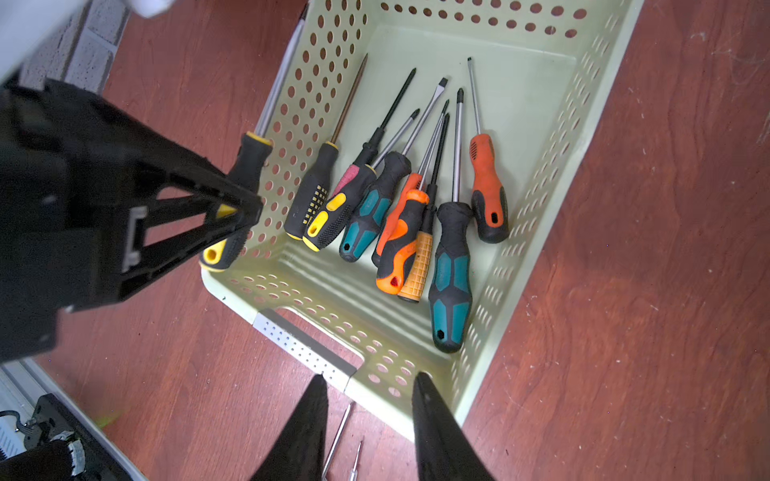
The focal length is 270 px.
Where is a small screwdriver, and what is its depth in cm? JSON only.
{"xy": [487, 197], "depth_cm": 21.0}
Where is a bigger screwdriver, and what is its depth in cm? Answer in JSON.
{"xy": [217, 256], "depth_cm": 17.9}
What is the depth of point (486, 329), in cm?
15.9
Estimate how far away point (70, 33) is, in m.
0.456
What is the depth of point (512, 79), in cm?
23.4
